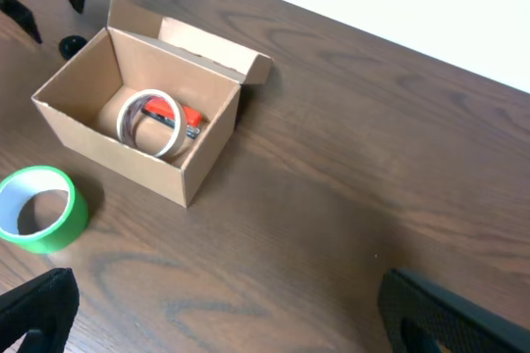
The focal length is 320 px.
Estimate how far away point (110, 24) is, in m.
0.40
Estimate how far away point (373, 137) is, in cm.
47.2
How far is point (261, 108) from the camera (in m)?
0.48
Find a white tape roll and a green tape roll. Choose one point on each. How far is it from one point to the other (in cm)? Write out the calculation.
White tape roll: pixel (144, 94), depth ≈ 40.6 cm
Green tape roll: pixel (35, 179), depth ≈ 37.1 cm
Gap in the image plane ≈ 16.1 cm
Depth gap = 40.6 - 37.1 = 3.5 cm
Straight-line distance = √(gap in the image plane² + depth gap²) = √(16.1² + 3.5²) = 16.5 cm
